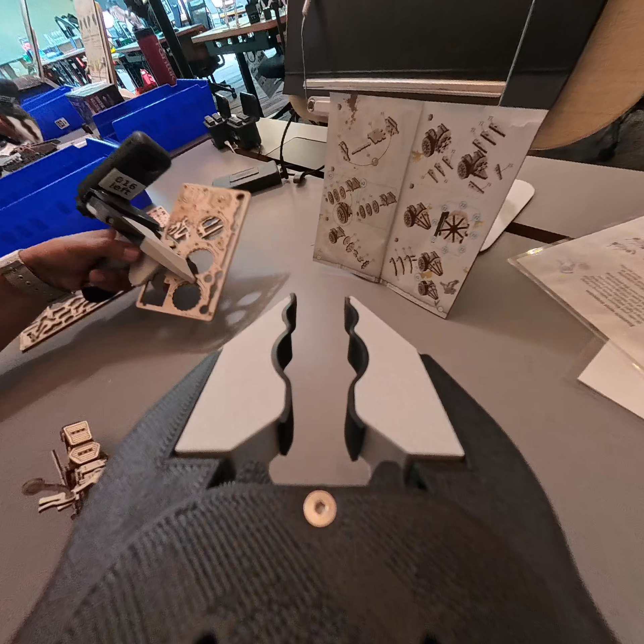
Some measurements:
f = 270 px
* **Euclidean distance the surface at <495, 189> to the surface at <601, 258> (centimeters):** 16.7
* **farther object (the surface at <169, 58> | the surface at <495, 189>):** surface at <169, 58>
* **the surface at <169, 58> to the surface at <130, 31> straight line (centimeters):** 206.7
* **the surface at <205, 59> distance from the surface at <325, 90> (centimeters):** 466.5
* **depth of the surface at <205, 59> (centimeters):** 344.3
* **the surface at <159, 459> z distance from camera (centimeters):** 6.2
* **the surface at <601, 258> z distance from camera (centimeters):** 27.1
